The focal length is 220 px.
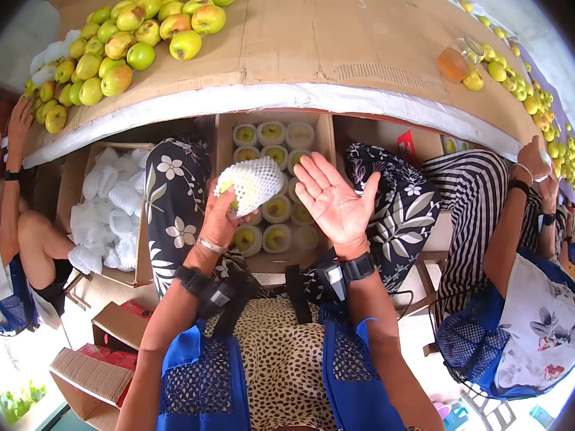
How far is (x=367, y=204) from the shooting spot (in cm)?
30.6

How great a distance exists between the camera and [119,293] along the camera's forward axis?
0.713 m

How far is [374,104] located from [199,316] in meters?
0.446

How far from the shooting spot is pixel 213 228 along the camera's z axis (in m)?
0.301

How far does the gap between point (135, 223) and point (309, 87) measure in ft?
1.900

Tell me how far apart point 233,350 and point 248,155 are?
0.515 meters

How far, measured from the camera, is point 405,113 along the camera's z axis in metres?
0.312

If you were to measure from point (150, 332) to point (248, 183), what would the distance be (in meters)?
0.268

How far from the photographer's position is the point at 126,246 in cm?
47.7

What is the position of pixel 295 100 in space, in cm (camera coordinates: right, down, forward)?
(1.4, -18.0, 31.1)

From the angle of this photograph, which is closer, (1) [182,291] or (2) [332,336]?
(2) [332,336]

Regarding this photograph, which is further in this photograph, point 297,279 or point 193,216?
point 297,279

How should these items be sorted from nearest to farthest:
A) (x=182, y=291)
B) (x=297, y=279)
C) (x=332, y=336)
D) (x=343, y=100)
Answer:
(x=332, y=336) → (x=182, y=291) → (x=343, y=100) → (x=297, y=279)

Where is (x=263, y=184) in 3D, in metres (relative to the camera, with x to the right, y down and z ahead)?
(-0.036, -0.047, 0.328)

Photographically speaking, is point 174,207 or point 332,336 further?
point 174,207

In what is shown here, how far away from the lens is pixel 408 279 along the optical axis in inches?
29.89

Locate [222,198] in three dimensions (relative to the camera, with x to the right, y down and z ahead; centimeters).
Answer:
(-9.1, -2.4, 29.9)

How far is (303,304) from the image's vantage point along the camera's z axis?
370mm

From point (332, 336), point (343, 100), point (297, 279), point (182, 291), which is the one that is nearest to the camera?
point (332, 336)

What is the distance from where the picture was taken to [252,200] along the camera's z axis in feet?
1.029

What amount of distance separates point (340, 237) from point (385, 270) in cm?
11.3

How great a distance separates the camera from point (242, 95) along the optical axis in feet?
1.027

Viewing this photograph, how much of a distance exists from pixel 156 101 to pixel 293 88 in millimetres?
237
